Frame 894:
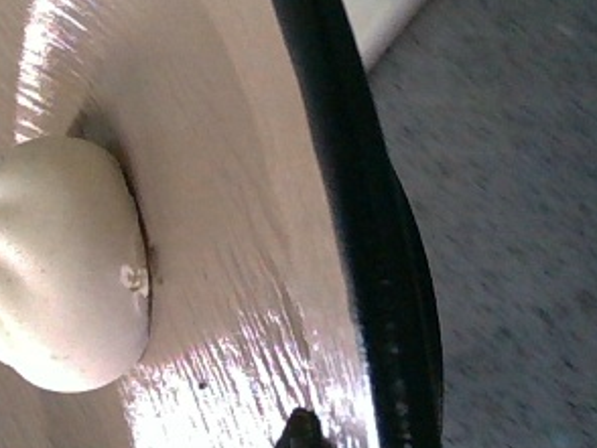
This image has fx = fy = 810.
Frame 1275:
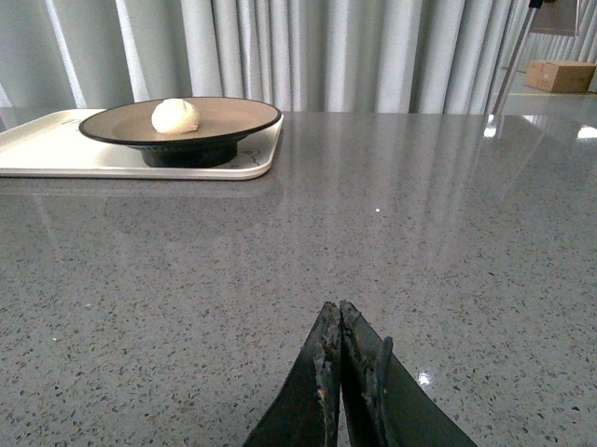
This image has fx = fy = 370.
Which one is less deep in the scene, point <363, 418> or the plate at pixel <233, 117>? Point <363, 418>
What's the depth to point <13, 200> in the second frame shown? 35.5 centimetres
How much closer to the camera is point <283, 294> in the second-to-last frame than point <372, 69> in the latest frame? 56.8 centimetres
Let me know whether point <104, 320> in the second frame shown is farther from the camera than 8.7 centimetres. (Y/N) Y
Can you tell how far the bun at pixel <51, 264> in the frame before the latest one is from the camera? 15.9 centimetres
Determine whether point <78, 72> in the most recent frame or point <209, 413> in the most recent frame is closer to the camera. Point <209, 413> in the most recent frame
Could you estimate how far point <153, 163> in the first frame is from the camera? 16.0 centimetres
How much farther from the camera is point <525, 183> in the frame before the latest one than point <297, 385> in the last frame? 15.2 centimetres
